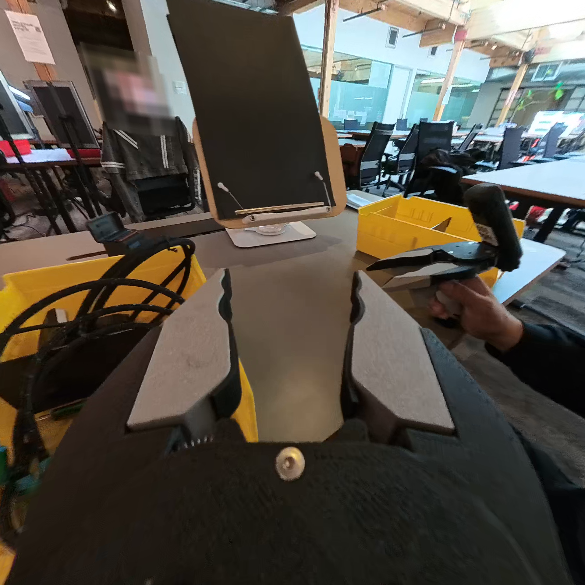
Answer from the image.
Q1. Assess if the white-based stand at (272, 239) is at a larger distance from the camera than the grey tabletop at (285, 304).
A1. yes

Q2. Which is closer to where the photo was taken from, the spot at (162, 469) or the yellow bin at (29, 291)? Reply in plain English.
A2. Of the spot at (162, 469) and the yellow bin at (29, 291), the camera is closer to the spot at (162, 469).

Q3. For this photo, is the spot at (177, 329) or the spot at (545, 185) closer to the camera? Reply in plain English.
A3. Between the spot at (177, 329) and the spot at (545, 185), the one more in the foreground is the spot at (177, 329).

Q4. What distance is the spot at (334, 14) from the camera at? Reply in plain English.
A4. The spot at (334, 14) is at a depth of 469.4 cm.

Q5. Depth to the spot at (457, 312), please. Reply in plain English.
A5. The spot at (457, 312) appears at a camera distance of 37.6 cm.

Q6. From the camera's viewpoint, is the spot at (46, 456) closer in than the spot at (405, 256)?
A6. yes

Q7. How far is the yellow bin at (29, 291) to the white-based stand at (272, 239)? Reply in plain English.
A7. The vector from the yellow bin at (29, 291) to the white-based stand at (272, 239) has a length of 46.1 cm.

